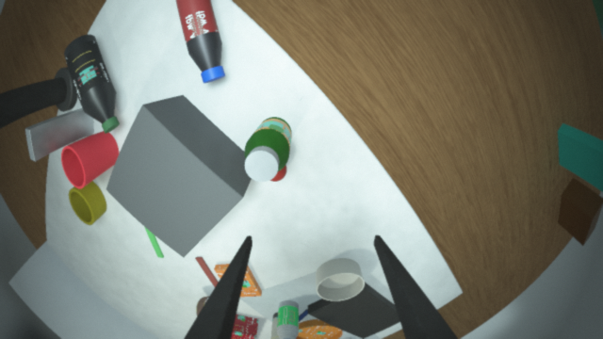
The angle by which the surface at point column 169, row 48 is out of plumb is 90 degrees.
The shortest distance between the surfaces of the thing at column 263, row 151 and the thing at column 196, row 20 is 3.1 inches.
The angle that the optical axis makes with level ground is 67 degrees.
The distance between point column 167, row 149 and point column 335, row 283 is 15.8 inches.
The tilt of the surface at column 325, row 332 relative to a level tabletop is 1 degree.
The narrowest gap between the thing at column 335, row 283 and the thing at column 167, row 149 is 8.7 inches.
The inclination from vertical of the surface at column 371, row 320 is 90 degrees.
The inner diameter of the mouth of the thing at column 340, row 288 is 3.5 inches.
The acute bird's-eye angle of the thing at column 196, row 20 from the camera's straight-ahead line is 13 degrees.
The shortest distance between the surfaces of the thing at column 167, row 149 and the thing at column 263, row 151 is 1.0 inches.
